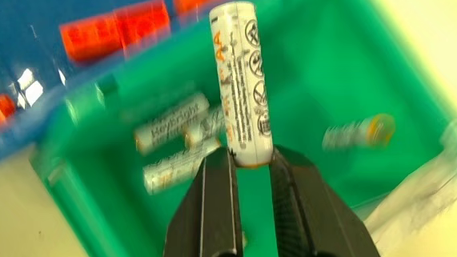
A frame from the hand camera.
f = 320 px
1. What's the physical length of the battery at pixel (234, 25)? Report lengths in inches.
Around 1.8 inches
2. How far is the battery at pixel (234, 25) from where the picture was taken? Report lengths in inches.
Around 3.4 inches
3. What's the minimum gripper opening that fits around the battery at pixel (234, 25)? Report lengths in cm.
Around 1.3 centimetres
